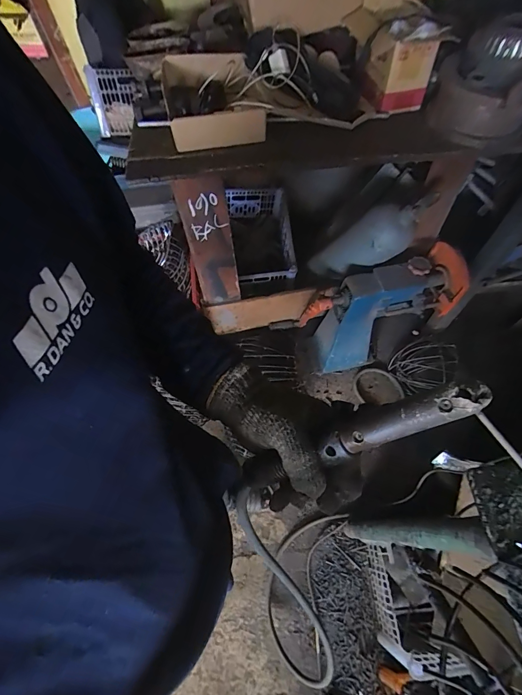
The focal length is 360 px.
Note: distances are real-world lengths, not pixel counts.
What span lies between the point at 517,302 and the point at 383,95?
891 millimetres

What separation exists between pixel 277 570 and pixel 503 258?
1013mm

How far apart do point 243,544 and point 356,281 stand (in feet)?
2.97

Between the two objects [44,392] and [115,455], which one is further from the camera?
[115,455]

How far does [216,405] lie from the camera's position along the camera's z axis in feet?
1.13

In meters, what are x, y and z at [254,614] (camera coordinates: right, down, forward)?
(-0.019, 0.796, 1.033)

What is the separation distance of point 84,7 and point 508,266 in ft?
4.83

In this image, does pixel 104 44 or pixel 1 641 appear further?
pixel 104 44

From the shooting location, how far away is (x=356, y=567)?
1.06 meters

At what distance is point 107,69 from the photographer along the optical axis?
1161 mm

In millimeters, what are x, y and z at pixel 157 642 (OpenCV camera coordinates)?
(-66, 190, 223)

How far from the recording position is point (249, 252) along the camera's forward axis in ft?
5.32

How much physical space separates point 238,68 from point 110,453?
98.3 cm

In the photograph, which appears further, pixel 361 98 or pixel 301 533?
pixel 301 533

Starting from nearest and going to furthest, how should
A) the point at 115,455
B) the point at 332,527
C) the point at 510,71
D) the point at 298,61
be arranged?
the point at 115,455 → the point at 510,71 → the point at 298,61 → the point at 332,527

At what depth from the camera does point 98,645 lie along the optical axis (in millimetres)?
193

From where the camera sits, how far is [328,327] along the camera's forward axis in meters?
1.23

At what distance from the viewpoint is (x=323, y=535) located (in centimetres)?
112.1

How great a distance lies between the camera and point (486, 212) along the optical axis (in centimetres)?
118.5

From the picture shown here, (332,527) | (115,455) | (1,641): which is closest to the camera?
(1,641)

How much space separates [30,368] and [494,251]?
117.9 cm

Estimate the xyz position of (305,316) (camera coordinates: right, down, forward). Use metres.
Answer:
(0.157, -0.108, 1.246)

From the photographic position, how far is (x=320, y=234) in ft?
5.49
